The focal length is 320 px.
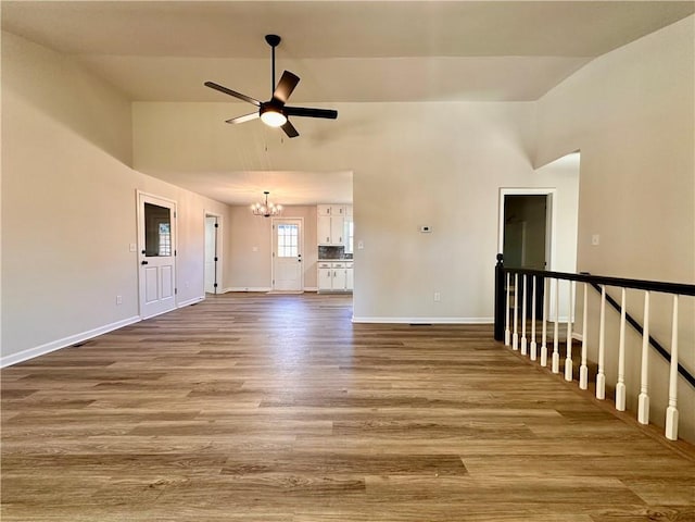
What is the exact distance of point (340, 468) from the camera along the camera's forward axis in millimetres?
1597

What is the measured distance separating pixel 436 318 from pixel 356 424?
306 centimetres

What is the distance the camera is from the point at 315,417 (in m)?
2.08

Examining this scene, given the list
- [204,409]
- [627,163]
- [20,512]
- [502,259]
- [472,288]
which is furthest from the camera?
[472,288]

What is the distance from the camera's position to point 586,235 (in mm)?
3631

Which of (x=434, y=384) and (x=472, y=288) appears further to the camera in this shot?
(x=472, y=288)

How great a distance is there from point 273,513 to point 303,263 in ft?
24.7

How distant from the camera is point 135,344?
371 centimetres

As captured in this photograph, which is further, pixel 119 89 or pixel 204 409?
pixel 119 89

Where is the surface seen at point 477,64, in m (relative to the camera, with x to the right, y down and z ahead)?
(1.47, -2.22, 3.59)

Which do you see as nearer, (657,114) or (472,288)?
(657,114)

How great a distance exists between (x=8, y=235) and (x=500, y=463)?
4409mm

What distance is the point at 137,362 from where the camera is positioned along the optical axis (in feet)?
10.2

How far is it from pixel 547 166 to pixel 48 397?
19.6 ft

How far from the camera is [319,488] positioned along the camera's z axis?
1.46 metres

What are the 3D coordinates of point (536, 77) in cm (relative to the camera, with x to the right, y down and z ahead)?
(232, -224, 388)

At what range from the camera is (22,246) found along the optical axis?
3.12 m

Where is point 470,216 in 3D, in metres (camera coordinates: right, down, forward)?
(1.83, -0.65, 4.71)

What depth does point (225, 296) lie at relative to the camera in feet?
25.5

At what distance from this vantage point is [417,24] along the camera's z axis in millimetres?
2834

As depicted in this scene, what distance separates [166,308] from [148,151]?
105 inches

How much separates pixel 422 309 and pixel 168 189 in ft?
16.0

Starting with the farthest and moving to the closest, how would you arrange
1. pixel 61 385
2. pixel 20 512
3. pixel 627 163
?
1. pixel 627 163
2. pixel 61 385
3. pixel 20 512
